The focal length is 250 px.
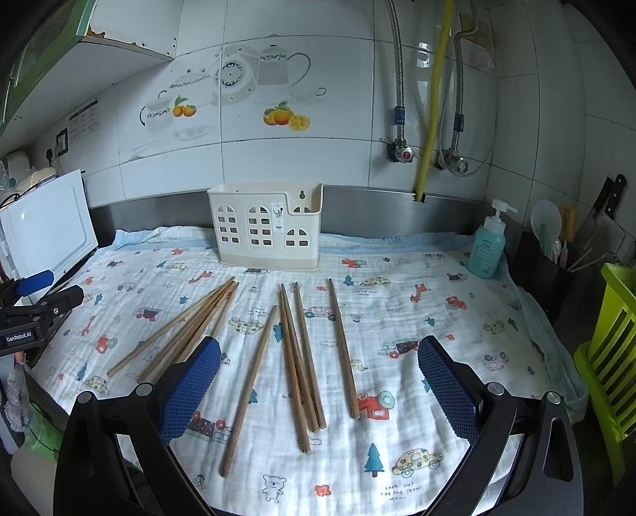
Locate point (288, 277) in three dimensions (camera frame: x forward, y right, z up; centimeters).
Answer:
(41.2, -4.9, -1.3)

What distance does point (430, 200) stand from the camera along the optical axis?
1.677ft

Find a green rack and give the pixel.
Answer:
[608,357]

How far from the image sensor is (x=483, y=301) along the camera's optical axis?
0.356 m

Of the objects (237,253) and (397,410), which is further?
(237,253)

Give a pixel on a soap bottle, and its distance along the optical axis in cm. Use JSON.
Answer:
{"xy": [487, 245], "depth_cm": 39.4}

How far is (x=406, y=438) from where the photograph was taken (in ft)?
0.592

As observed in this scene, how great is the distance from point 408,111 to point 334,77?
177 millimetres

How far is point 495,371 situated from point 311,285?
30.7 centimetres

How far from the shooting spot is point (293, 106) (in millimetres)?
429

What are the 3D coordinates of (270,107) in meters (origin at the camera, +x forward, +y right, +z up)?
(0.429, -0.099, 0.344)

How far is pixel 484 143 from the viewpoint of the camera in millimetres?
444

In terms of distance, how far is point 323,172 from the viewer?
0.510m

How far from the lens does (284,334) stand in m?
0.297

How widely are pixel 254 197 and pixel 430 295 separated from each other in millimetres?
324

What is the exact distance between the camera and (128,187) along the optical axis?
1.645ft

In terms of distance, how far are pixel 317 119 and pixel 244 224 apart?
0.904ft

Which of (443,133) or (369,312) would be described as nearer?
(369,312)

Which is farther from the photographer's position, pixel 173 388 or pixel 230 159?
pixel 230 159
